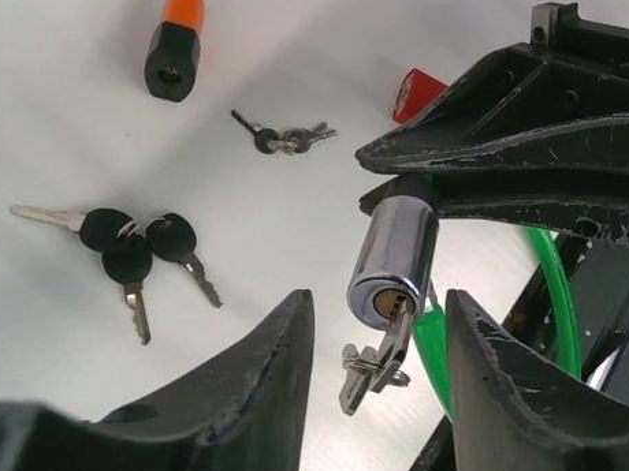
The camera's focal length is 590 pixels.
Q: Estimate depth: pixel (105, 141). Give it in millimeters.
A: About 310 mm.
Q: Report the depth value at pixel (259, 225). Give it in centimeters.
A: Around 32.4 cm.
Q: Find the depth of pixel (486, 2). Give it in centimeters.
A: Somewhere near 40.6 cm.
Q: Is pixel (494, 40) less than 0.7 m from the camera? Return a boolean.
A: true
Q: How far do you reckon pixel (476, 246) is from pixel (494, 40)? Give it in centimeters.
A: Somewhere around 15.3 cm.
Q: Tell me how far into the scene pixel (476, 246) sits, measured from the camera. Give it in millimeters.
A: Roughly 363 mm.
